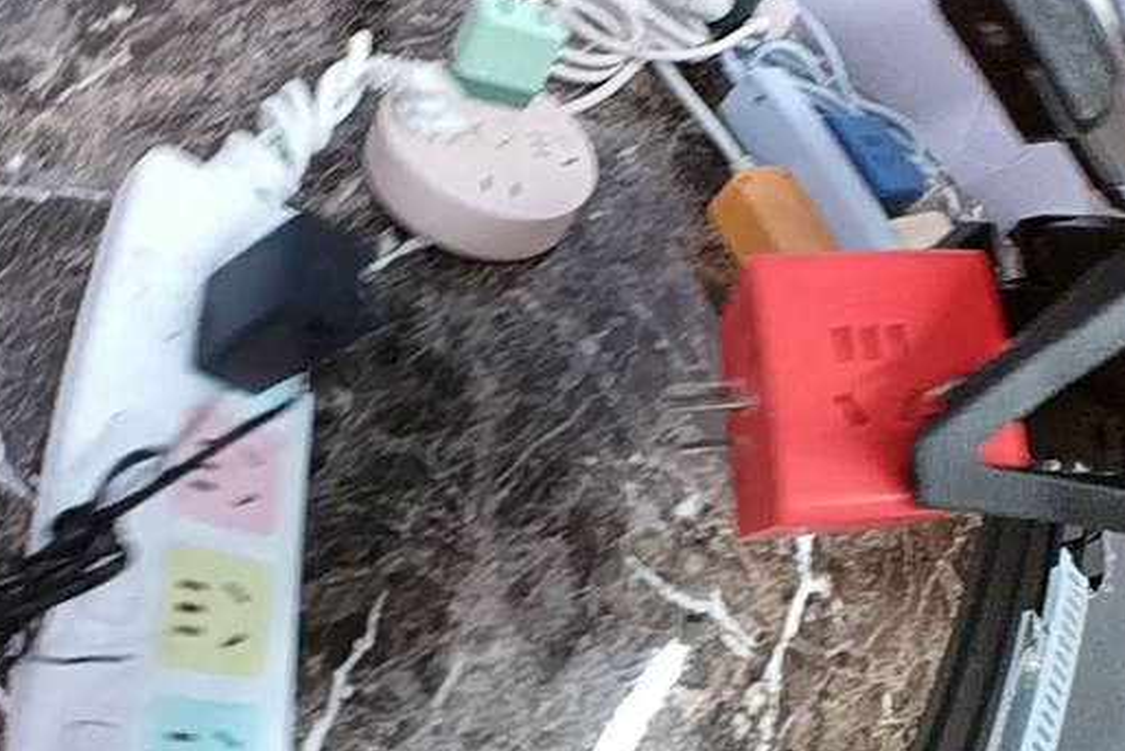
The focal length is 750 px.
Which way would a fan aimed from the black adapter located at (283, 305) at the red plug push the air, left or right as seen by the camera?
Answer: Right.
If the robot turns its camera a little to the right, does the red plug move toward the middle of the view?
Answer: Yes.
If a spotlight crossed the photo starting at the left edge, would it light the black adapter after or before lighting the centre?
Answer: Before.
